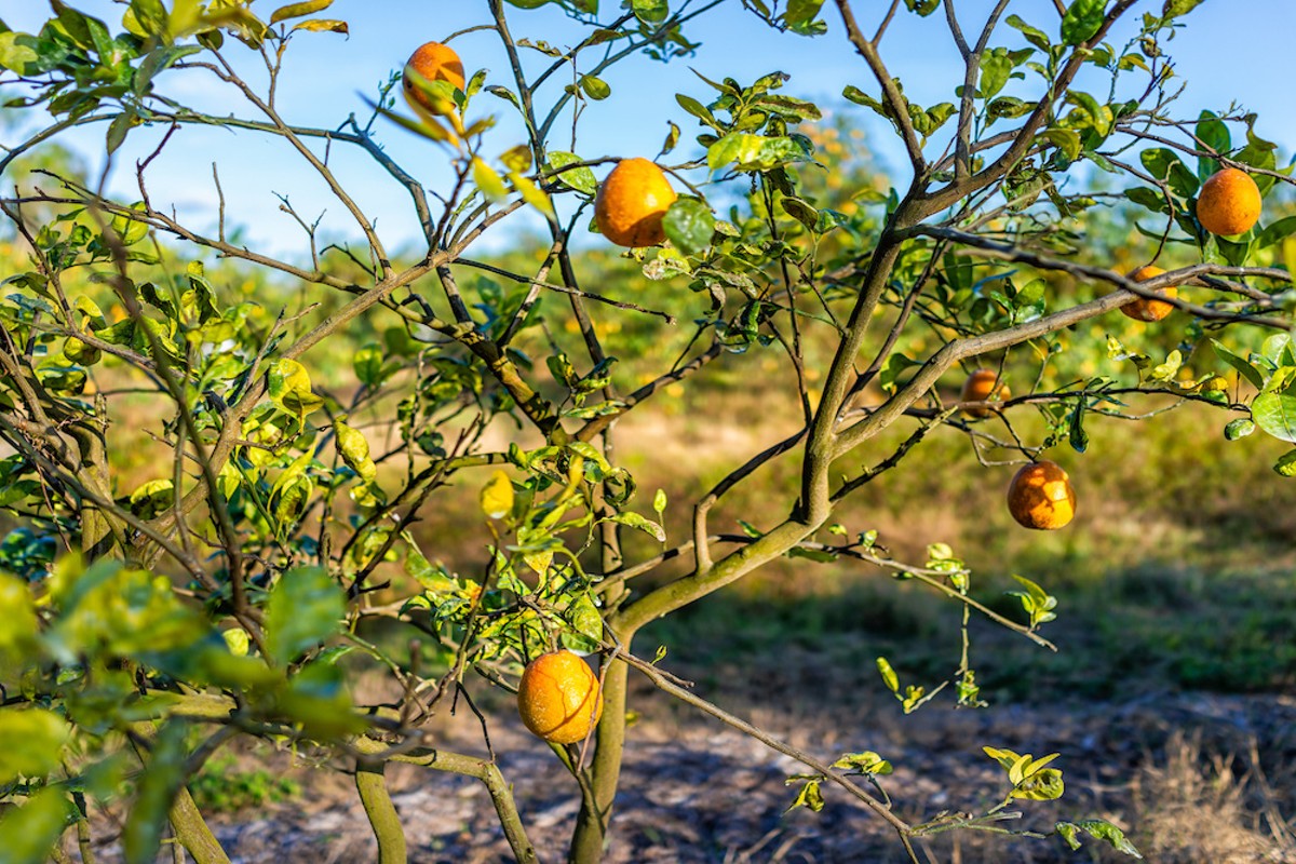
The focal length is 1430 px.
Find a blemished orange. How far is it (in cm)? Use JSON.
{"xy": [558, 697], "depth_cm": 113.3}
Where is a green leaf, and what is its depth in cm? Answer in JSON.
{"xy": [302, 612], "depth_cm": 73.3}
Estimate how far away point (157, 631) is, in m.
0.70
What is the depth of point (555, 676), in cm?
113.5
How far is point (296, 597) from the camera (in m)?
0.74
